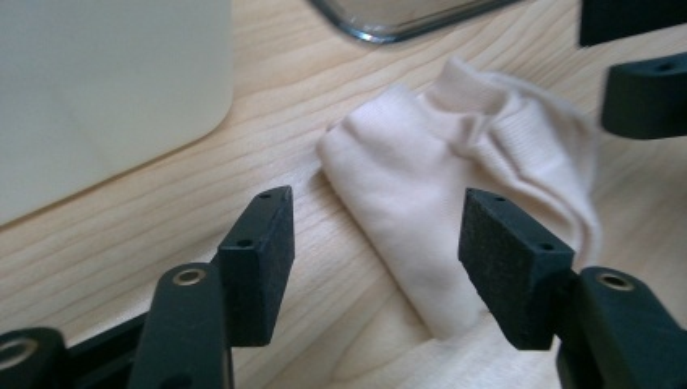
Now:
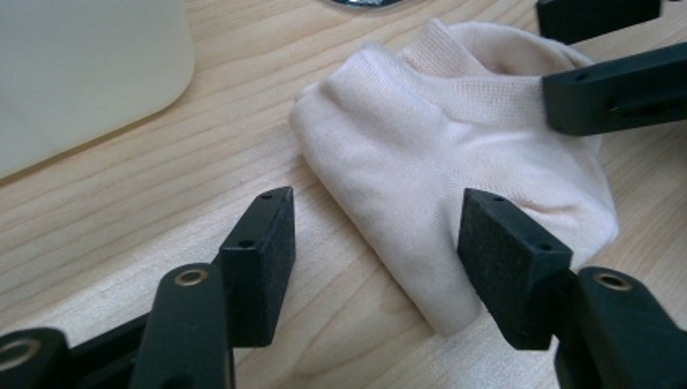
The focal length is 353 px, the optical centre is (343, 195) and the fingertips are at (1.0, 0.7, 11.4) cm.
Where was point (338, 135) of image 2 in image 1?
[356, 163]
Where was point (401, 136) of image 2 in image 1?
[409, 164]
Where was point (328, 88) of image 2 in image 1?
[347, 123]
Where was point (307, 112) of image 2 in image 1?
[329, 144]
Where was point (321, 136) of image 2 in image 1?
[341, 165]
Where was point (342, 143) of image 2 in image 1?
[359, 170]
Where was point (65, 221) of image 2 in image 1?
[121, 238]
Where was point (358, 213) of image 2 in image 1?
[372, 230]
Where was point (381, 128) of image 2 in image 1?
[392, 157]
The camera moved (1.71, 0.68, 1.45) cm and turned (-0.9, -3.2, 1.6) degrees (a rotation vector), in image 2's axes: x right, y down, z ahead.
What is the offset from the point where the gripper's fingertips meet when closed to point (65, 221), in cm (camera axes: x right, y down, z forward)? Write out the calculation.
Same point in image 1: (121, 238)
Lens distortion: small
Without the rotation = (121, 238) rotated by (0.9, 3.2, -1.6) degrees = (149, 237)
Parallax in x = 149 - 65 = 84 px
Pixels from centre = 149 - 343 = -194 px
Depth = (focal length × move right - pixels from centre × move ahead) / parallax = (353 × 1.71 - (-194) × 1.45) / 84 = (603.63 - (-281.3)) / 84 = 884.93 / 84 = 10.5 cm
Right of the camera = (x - centre x) × depth / focal length = (65 - 343) × 10.5 / 353 = -8.3 cm
Down from the camera = (y - centre y) × depth / focal length = (221 - 195) × 10.5 / 353 = 0.8 cm
From the fingertips = (right, down, depth) - fingertips = (-8.3, 0.8, 10.5) - (1.0, 0.7, 11.4) = (-9.3, 0.1, -0.9) cm
Between the fingers? no
